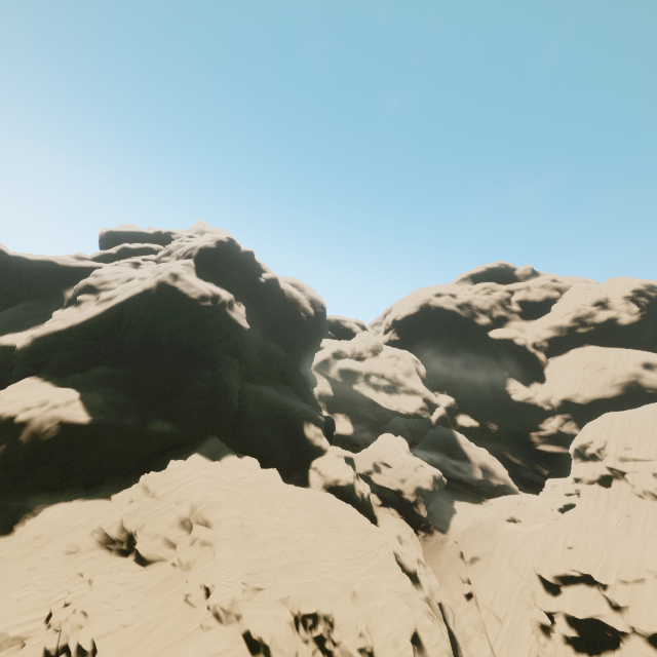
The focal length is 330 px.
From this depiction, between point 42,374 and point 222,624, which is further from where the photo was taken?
point 42,374

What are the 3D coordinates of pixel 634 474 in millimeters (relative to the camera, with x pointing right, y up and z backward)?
(41539, -19830, -44531)

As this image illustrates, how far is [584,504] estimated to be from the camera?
4978 cm

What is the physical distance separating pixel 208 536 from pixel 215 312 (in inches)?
1136

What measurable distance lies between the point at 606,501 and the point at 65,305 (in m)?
80.2

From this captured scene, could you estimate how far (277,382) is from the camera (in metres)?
57.5

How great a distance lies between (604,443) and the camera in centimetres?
5041

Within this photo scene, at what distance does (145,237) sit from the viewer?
6400 centimetres

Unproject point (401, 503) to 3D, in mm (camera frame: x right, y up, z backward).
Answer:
(12387, -29538, -55438)

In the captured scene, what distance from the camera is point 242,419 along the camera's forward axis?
44.1m

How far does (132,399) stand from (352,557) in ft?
91.6

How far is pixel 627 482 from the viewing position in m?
45.4

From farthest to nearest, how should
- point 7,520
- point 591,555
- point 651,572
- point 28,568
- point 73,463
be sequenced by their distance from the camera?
point 591,555
point 651,572
point 73,463
point 7,520
point 28,568

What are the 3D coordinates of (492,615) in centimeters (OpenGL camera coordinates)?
(1835, -3215, -3681)

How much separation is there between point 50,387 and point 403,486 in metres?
51.6

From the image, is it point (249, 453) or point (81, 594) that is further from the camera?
point (249, 453)

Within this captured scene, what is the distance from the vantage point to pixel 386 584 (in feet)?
86.0

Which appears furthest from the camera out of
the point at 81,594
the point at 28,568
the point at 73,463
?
the point at 73,463

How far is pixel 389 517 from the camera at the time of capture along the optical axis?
45250mm

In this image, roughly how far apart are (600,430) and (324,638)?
54096 mm

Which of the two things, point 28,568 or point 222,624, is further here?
point 28,568

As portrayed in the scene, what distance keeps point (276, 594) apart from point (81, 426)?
22.9 meters

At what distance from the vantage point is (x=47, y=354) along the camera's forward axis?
117 ft
